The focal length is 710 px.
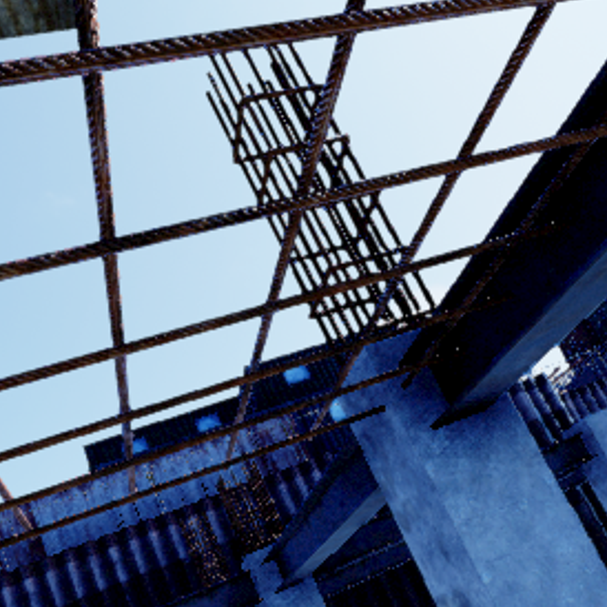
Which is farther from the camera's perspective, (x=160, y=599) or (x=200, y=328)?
(x=160, y=599)

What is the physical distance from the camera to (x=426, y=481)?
3284mm

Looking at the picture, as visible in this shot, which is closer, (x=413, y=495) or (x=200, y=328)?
(x=200, y=328)

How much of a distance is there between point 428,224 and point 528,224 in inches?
19.2

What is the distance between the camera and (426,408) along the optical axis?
3433 millimetres

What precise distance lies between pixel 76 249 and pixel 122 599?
1659cm

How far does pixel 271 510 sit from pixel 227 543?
31.9 feet

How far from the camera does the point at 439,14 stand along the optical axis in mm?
1345

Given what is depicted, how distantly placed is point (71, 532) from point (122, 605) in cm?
366

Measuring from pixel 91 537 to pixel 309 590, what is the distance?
13.1m

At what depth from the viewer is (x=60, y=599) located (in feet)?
51.4

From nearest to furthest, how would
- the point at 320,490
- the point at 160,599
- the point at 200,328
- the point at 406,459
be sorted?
the point at 200,328 → the point at 406,459 → the point at 320,490 → the point at 160,599

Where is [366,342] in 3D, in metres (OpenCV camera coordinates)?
(0.23, 0.16, 2.59)

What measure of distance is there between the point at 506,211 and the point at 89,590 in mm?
16294

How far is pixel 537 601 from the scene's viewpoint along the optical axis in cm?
301

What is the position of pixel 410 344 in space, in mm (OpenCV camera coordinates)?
(548, 236, 3613)

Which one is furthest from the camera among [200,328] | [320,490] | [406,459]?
[320,490]

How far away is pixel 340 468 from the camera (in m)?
4.97

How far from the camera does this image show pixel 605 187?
2.31 m

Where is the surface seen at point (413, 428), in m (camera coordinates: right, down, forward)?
(0.53, 0.63, 3.36)

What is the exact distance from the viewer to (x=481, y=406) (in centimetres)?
337

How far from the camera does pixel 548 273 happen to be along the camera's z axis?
8.62 ft
